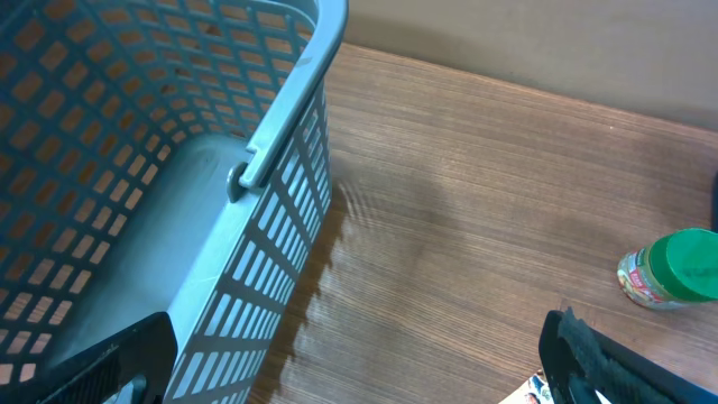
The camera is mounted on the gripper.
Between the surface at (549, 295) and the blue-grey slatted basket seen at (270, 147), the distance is 367 millimetres.
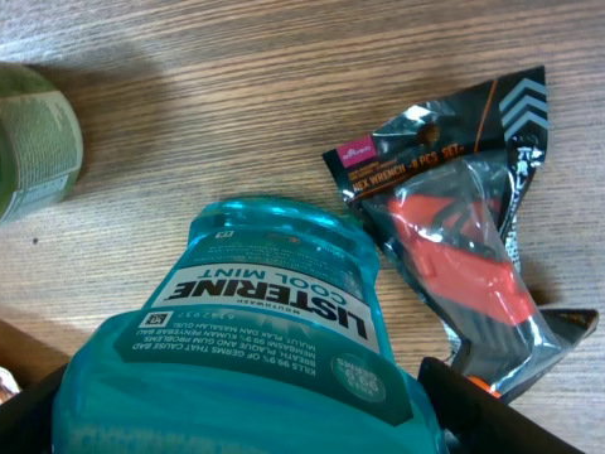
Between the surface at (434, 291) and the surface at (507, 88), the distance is 80 millimetres.
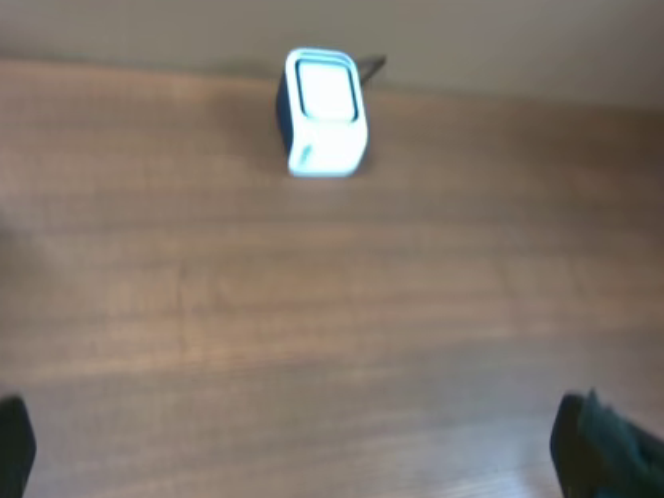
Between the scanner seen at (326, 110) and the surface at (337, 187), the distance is 91 millimetres.
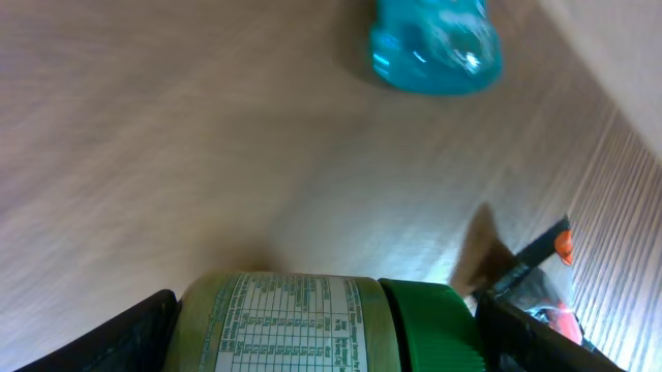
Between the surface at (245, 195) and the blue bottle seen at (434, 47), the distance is 134 millimetres.
